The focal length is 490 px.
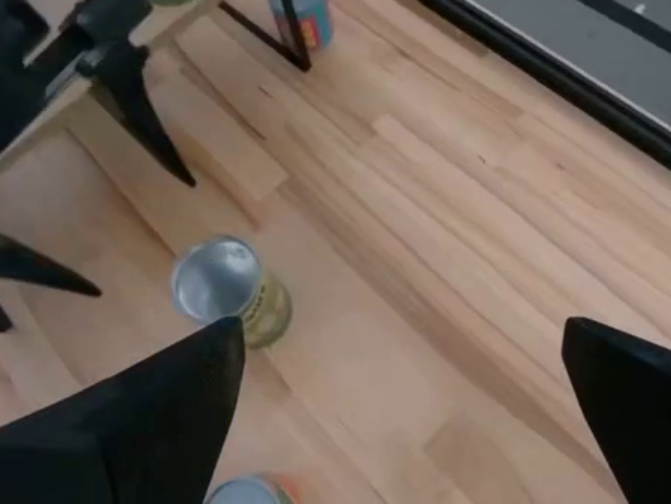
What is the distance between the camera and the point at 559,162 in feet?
1.49

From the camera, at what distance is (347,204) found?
0.47 metres

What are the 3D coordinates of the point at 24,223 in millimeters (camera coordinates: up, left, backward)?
(30, 323, -525)

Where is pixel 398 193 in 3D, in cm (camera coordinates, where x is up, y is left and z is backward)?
(5.6, -6.1, -46.7)

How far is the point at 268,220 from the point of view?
48.0 cm

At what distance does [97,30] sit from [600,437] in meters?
0.25

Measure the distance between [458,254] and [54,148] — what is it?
0.46 m

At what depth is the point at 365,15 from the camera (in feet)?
1.83

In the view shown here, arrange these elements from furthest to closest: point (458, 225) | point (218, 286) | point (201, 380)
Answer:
point (458, 225)
point (218, 286)
point (201, 380)

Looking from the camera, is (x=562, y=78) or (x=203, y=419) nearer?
(x=203, y=419)

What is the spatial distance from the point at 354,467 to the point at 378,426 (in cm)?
3.6

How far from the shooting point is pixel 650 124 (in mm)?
433

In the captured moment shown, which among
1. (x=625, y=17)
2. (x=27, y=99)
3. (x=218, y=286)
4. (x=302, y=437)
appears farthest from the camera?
(x=625, y=17)

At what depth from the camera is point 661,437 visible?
0.246ft

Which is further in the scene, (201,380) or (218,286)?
(218,286)

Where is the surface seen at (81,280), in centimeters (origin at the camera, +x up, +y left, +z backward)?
(-1.5, 13.7, -27.0)

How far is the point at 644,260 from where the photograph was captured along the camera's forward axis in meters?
0.41

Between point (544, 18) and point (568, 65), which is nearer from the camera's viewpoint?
point (568, 65)

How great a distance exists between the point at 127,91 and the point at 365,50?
13.91 inches

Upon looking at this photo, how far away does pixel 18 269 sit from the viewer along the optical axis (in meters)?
0.25

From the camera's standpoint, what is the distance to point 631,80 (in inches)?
57.95

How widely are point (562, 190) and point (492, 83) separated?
0.14m

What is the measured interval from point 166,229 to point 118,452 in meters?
0.46
